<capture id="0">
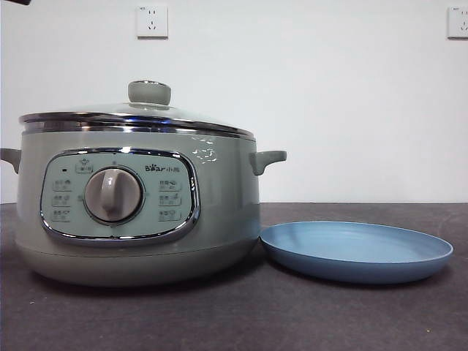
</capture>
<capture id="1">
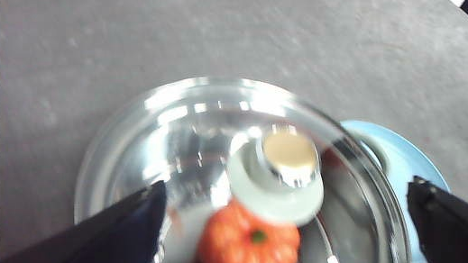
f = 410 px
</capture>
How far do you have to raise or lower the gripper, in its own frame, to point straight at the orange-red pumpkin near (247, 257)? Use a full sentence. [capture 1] In the gripper frame, the orange-red pumpkin near (247, 257)'s up/down displacement from the approach line is 138mm down.
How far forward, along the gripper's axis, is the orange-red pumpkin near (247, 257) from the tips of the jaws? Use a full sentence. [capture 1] The forward offset of the orange-red pumpkin near (247, 257) from the gripper's fingertips along the gripper's pointing direction is 131mm.
